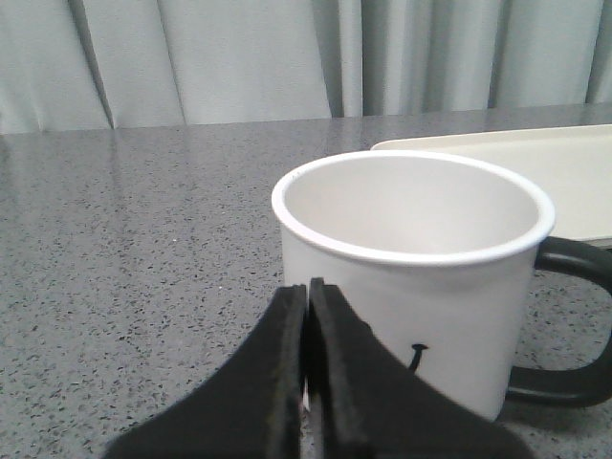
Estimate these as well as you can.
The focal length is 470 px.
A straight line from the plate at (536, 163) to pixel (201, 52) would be 15.1 inches long.
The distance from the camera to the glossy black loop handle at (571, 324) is 9.0 inches.
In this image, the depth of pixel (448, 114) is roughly 23.8 inches.
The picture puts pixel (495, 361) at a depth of 6.0 inches.
